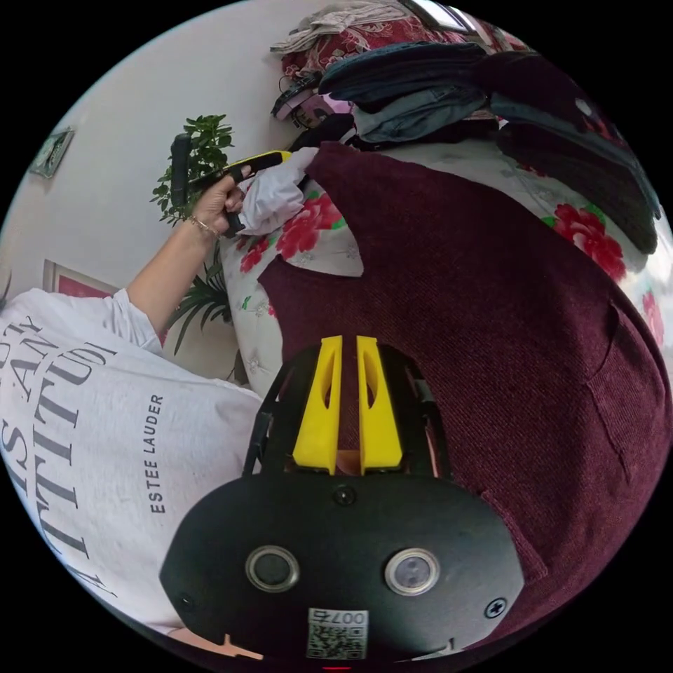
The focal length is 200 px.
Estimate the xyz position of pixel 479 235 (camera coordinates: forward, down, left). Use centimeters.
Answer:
(19.6, -14.0, -19.2)

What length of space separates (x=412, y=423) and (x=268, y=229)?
0.651 metres

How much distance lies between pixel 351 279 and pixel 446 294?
15.7 centimetres

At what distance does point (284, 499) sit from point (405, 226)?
33.5cm

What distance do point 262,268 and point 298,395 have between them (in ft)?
1.724

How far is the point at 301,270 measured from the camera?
407 mm

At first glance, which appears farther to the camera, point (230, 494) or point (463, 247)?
point (463, 247)

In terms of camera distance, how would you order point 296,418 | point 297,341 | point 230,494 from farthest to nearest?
point 297,341
point 296,418
point 230,494

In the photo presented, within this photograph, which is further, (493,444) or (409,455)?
(493,444)

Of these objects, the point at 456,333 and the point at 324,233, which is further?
the point at 324,233

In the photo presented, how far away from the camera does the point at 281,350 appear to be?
14.47 inches

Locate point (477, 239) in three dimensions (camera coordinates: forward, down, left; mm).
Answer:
(197, -133, -186)

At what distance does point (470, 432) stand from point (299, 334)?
11.65 inches

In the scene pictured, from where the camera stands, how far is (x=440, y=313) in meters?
0.220

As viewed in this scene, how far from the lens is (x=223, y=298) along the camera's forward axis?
1205mm

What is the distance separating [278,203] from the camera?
447 millimetres

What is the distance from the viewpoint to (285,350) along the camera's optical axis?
0.360m

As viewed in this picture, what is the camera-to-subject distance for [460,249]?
210 mm

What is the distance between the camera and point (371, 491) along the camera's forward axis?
0.147 ft

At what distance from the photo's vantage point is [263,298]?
0.459 m

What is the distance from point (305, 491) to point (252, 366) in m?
0.397

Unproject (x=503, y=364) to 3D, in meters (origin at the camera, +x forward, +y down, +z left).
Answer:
(0.166, 0.024, -0.182)

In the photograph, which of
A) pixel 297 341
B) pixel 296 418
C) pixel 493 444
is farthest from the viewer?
pixel 297 341
